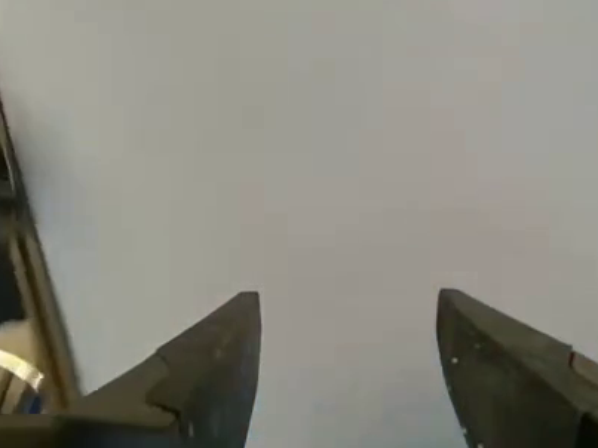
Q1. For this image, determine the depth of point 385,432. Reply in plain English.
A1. The distance between the lens and point 385,432 is 22.4 centimetres.

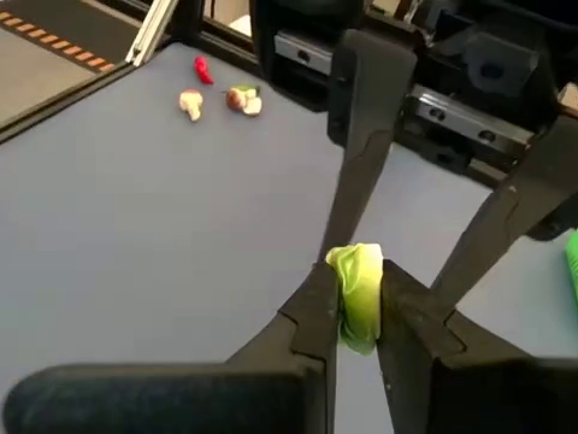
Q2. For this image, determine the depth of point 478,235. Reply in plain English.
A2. The distance between the lens and point 478,235 is 11.4 centimetres.

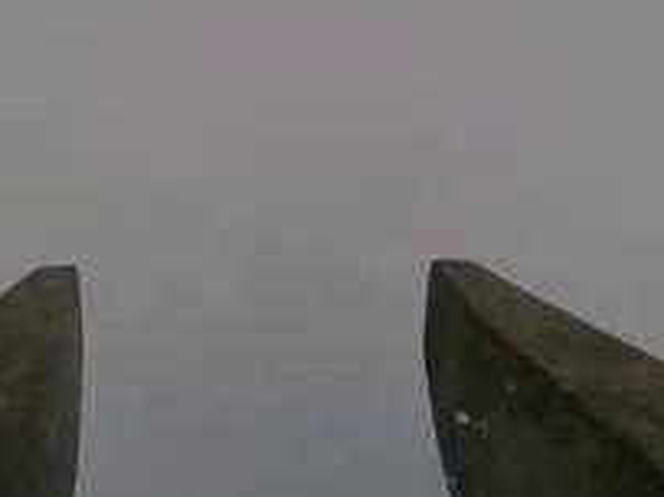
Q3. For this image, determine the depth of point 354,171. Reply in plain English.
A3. The distance between the lens and point 354,171 is 15.2 centimetres.

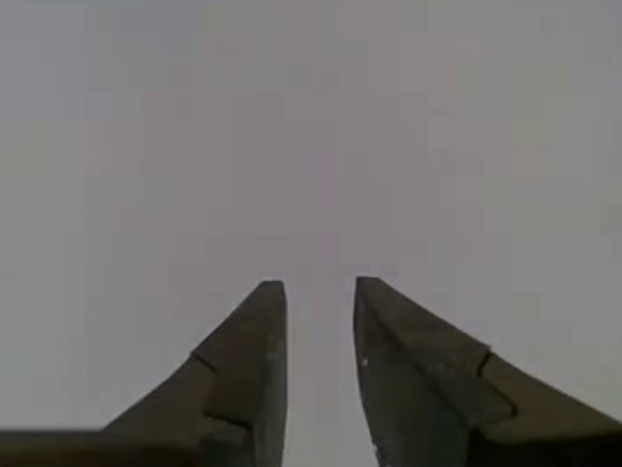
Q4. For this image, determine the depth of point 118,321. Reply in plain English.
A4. The distance between the lens and point 118,321 is 20.3 centimetres.

